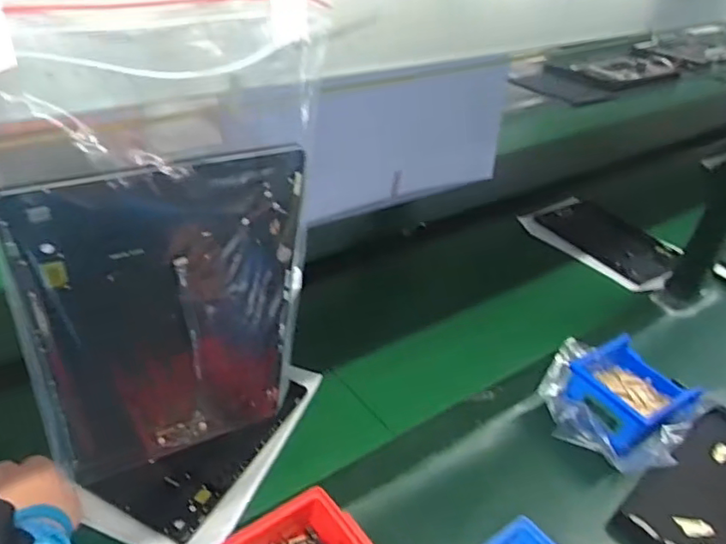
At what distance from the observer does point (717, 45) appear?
2066 mm

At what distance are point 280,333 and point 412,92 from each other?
73.0 centimetres

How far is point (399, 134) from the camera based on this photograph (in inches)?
42.60

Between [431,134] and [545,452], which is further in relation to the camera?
[431,134]

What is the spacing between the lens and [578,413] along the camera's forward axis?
65.7 centimetres

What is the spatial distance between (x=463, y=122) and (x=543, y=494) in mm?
625

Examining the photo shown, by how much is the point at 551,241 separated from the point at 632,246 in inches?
5.02

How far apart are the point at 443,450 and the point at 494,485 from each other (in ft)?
0.214

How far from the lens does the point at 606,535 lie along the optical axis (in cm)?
58.4

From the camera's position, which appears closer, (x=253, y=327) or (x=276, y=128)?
(x=276, y=128)

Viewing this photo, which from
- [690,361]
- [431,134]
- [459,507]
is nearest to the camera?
[459,507]

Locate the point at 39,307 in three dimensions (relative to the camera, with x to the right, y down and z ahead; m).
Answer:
(-0.166, 0.019, 0.295)

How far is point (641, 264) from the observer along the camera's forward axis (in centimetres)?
98.7

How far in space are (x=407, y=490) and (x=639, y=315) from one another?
1.603ft

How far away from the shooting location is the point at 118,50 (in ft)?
0.875

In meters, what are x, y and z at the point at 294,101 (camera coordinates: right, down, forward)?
(-0.037, -0.089, 0.319)

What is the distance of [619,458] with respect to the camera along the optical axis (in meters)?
0.632

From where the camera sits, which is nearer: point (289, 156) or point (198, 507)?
point (289, 156)

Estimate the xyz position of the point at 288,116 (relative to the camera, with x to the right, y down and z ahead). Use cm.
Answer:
(-4.0, -8.2, 32.1)

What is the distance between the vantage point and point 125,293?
32.3 centimetres

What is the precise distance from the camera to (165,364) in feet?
1.205

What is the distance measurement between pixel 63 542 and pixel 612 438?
54.0cm

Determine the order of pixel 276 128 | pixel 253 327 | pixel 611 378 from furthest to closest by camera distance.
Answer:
pixel 611 378, pixel 253 327, pixel 276 128
